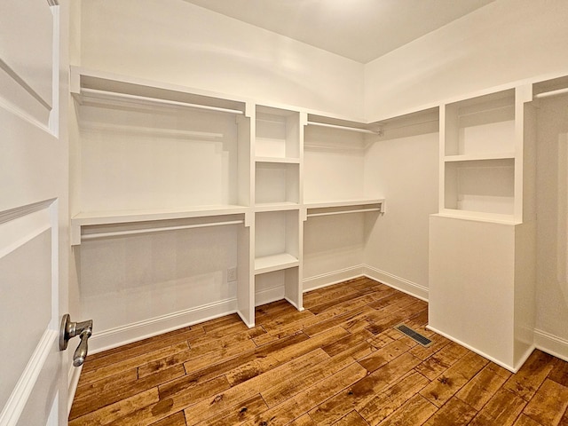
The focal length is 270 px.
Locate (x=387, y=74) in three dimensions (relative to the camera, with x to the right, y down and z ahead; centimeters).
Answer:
(123, -164, 319)

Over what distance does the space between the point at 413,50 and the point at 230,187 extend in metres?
2.47

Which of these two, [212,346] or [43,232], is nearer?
[43,232]

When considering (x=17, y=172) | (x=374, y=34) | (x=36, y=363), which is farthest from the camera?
(x=374, y=34)

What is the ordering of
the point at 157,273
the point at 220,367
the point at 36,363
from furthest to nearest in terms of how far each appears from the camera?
1. the point at 157,273
2. the point at 220,367
3. the point at 36,363

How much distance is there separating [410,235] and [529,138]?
1370mm

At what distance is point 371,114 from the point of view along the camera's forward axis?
3.39 m

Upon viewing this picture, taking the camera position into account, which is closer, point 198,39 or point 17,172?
point 17,172

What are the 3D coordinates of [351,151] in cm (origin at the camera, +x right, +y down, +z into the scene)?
(84, -77, 336)

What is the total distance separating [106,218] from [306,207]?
1642 millimetres

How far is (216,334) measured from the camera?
2.27 meters

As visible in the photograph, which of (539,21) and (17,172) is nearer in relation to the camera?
(17,172)

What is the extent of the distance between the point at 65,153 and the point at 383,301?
2.92 meters

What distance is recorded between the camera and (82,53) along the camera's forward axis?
1939 millimetres

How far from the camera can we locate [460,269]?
2.12 m

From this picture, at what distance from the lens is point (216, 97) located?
2.12 meters

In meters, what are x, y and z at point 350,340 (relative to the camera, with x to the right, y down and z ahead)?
(0.54, 1.04, 2.18)

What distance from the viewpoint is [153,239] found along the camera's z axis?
2225 mm

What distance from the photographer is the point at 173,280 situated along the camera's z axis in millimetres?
2330

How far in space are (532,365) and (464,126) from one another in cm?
196

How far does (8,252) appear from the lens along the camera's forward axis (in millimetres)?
351

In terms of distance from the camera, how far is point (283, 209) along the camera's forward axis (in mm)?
2512

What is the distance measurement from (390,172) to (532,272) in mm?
1598
